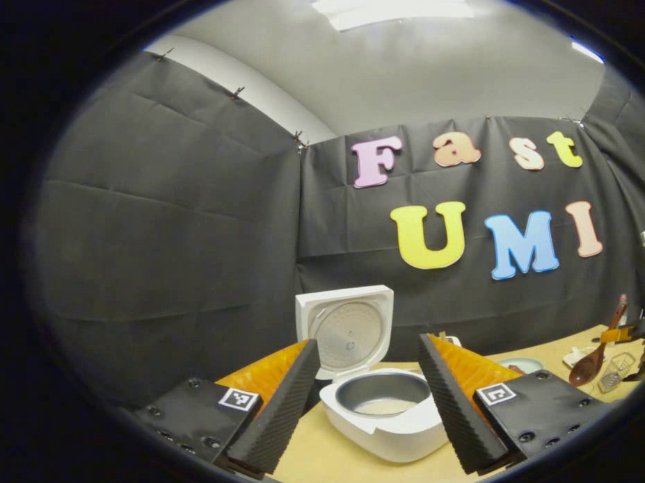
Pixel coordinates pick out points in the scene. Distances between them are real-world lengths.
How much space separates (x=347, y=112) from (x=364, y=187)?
7.538 feet

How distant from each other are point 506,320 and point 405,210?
0.764 m

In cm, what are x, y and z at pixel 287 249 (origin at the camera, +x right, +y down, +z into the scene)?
(-19.8, 5.2, 122.1)

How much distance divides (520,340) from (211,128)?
176.8 cm

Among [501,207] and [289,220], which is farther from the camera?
[289,220]

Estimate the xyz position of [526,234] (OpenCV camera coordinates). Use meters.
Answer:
(0.891, -0.038, 0.675)

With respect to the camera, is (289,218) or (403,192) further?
(289,218)

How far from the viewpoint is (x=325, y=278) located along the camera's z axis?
114.0 centimetres

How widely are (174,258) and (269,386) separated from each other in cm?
75.6

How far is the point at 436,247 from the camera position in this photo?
89.7cm

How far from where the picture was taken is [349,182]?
122.9cm

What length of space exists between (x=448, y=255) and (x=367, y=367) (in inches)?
25.01

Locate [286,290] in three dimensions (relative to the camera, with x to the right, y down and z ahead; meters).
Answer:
(-0.198, 0.291, 1.148)

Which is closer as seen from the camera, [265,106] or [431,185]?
[431,185]

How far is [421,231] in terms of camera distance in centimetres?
94.1

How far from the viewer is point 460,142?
926 mm

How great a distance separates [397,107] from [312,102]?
45.77 inches

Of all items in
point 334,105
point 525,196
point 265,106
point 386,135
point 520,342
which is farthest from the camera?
point 334,105

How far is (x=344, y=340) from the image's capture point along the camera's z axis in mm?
506

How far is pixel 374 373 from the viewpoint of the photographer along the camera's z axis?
497 millimetres

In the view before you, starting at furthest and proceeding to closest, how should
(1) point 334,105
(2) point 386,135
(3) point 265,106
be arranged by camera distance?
(1) point 334,105
(3) point 265,106
(2) point 386,135

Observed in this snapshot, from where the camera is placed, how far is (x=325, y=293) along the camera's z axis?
47.8 cm

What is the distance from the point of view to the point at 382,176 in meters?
1.129
